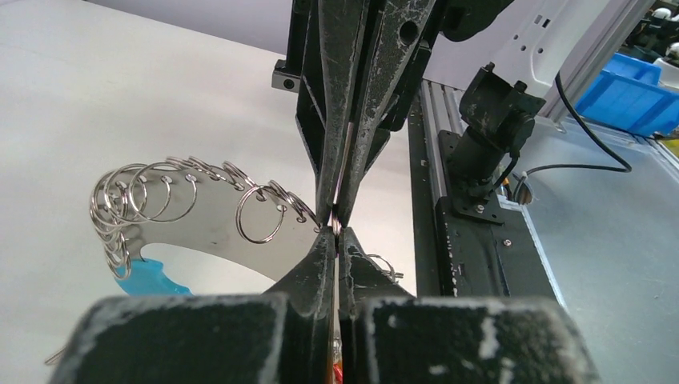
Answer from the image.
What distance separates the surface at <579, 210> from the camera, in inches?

20.1 in.

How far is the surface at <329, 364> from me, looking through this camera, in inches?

2.5 in.

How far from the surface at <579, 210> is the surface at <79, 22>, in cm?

86.7 cm.

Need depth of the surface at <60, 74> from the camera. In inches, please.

18.4 in.

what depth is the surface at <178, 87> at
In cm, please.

50.9 cm.

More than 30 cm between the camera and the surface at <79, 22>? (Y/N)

Y.

